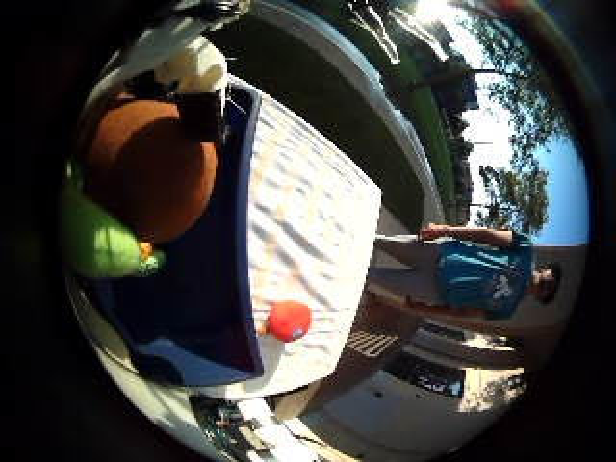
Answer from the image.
Q: What's the distance from my viewpoint to the white wrinkled cloth at x=318, y=231 in centimetres? Round it.
A: The depth of the white wrinkled cloth at x=318, y=231 is 32 centimeters.
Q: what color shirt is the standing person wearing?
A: teal blue
Q: Less than 60 centimeters from the camera: is that where point x=337, y=260 is?
A: Yes.
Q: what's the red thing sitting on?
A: a white wrinkled surface
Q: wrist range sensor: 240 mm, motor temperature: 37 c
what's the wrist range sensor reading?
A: 240 mm
Q: For this image, determine the depth of point x=314, y=81. Report lengths in centimetres. Round it.
A: The distance between the lens and point x=314, y=81 is 122 centimeters.
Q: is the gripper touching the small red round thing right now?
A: no, it's not touching it
